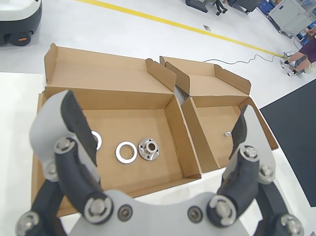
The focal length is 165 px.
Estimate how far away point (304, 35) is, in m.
5.450
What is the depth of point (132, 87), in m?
0.435
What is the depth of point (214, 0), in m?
2.976
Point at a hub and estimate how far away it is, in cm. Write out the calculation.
Location: (149, 150)
Edge pixels: (137, 149), (158, 149)
Apparent span = 158 - 137 = 21 px
True span ≈ 5.2 cm
Distance from the camera = focal length * true span / apparent span = 165 * 5.2 / 21 = 40.9 cm
